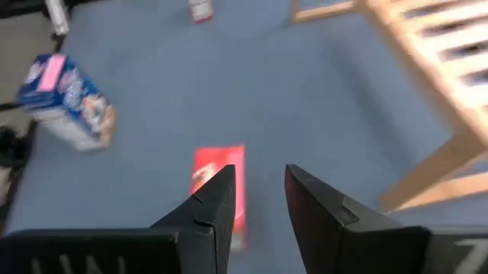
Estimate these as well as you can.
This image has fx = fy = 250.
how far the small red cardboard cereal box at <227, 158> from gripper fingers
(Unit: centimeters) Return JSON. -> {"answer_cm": 13.0}
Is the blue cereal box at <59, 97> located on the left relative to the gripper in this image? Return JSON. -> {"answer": true}
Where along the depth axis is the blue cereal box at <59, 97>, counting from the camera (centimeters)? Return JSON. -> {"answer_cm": 28.3}
